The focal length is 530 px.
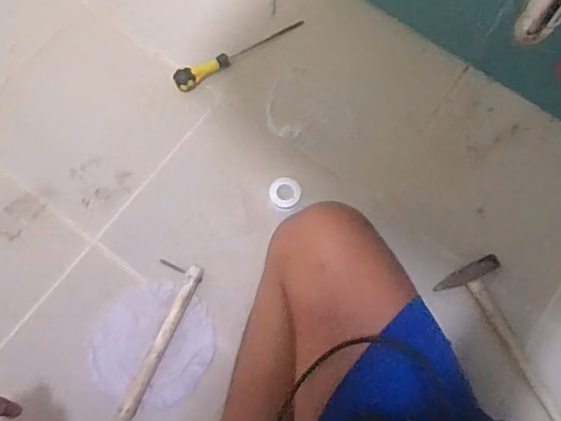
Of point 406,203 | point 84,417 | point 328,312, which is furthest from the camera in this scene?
point 406,203

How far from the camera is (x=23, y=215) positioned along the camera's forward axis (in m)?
0.85

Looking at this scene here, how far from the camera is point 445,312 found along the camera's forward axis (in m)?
0.79

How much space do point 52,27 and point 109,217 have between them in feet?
1.28

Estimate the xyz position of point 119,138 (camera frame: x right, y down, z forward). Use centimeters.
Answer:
(-26.3, -12.0, 87.5)

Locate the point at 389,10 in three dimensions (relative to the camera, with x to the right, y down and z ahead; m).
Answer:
(0.193, -0.355, 0.905)

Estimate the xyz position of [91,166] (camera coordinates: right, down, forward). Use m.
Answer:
(-0.305, -0.072, 0.865)

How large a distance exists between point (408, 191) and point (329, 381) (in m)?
0.36

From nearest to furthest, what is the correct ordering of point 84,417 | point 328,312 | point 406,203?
point 328,312 < point 84,417 < point 406,203

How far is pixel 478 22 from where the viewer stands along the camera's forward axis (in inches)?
31.00

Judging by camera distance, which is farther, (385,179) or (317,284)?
(385,179)

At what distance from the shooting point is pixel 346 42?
0.91 metres

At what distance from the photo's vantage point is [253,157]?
2.777ft

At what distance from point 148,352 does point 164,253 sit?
14.7 centimetres

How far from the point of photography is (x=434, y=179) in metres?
0.86

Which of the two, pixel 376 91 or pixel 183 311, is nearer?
pixel 183 311

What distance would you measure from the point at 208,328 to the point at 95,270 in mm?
194

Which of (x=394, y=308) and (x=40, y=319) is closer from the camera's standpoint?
(x=394, y=308)

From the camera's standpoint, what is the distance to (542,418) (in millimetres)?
726

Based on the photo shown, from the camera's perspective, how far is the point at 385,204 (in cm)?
84.6

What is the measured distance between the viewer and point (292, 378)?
63.0 centimetres

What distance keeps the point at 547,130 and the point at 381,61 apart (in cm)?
30.6

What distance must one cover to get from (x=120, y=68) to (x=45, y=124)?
15.3 centimetres
